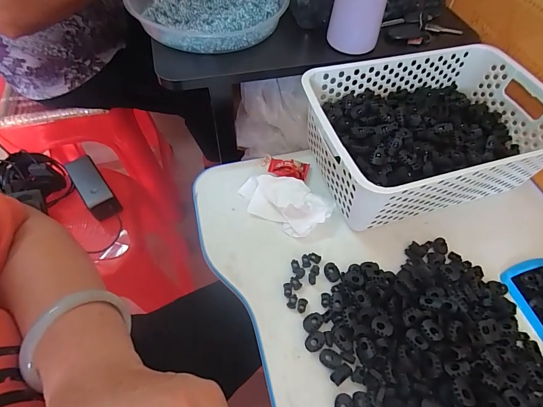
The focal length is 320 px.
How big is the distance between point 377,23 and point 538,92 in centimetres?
24.0

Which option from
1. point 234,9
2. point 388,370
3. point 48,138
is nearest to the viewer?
point 388,370

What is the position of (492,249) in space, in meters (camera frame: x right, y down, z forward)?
(0.289, 0.061, 0.412)

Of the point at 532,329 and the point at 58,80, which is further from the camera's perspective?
the point at 58,80

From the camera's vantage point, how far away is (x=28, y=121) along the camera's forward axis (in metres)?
0.789

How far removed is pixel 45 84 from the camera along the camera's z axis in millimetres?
704

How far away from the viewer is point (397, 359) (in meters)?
0.305

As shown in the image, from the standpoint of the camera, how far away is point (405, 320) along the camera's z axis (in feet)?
1.045

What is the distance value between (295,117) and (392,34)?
208mm

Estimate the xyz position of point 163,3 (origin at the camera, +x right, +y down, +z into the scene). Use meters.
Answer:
(-0.172, -0.321, 0.530)

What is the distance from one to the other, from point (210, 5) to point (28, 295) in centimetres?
48.5

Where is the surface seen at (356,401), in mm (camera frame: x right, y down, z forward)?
(81, 188, 305)

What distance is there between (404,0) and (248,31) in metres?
0.277

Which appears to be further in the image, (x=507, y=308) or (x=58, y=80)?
(x=58, y=80)

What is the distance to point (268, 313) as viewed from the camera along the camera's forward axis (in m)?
0.356

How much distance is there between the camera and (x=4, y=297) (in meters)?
0.250

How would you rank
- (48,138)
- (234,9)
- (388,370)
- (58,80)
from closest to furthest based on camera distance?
(388,370), (234,9), (58,80), (48,138)

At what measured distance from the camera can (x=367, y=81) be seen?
0.458 m

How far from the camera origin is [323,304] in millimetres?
360

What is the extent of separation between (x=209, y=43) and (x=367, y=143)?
0.254 meters

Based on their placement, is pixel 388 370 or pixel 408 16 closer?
pixel 388 370

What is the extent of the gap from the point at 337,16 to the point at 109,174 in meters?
0.552

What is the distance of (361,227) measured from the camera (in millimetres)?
404
